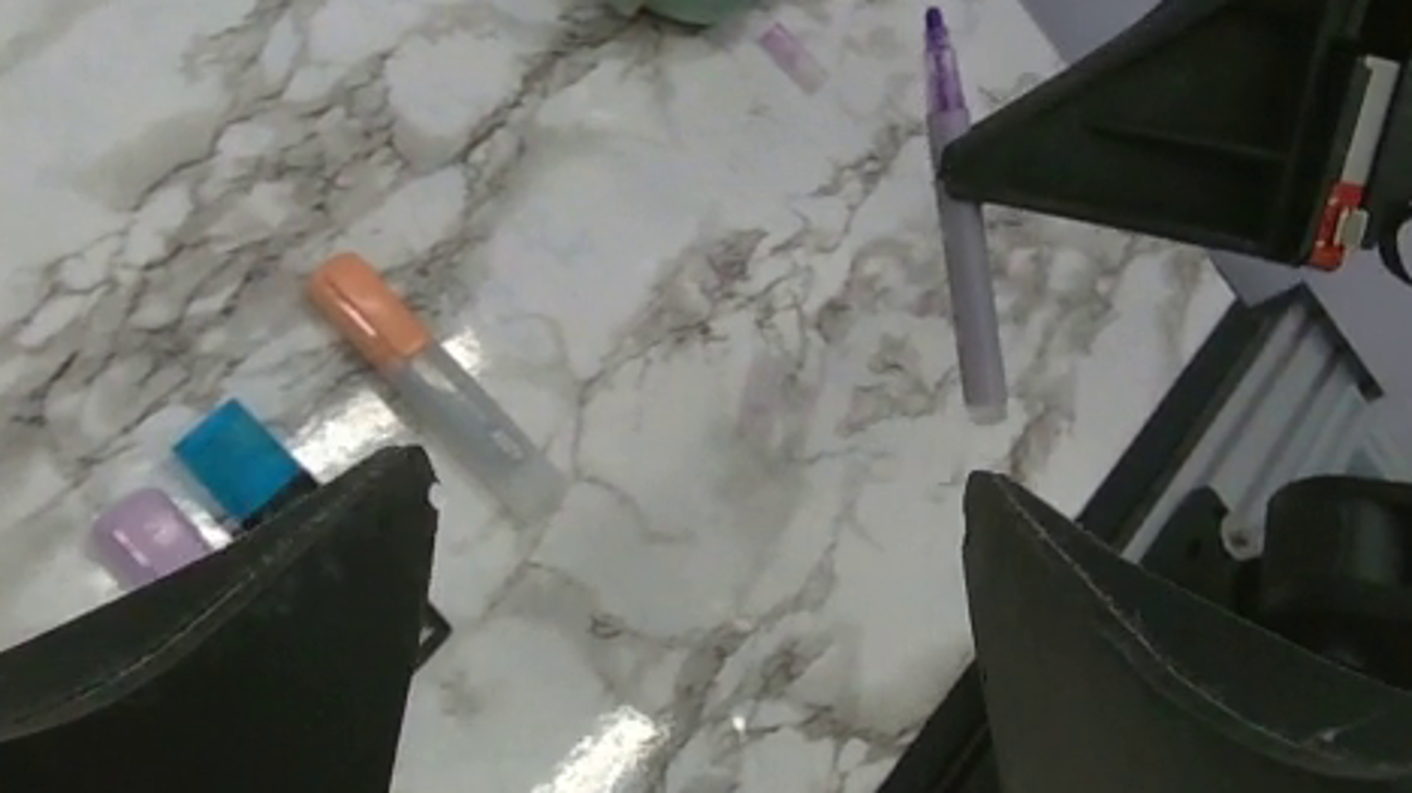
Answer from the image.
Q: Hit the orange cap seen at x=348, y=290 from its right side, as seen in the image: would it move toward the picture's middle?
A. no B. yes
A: A. no
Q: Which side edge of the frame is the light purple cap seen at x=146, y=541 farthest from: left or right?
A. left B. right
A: B. right
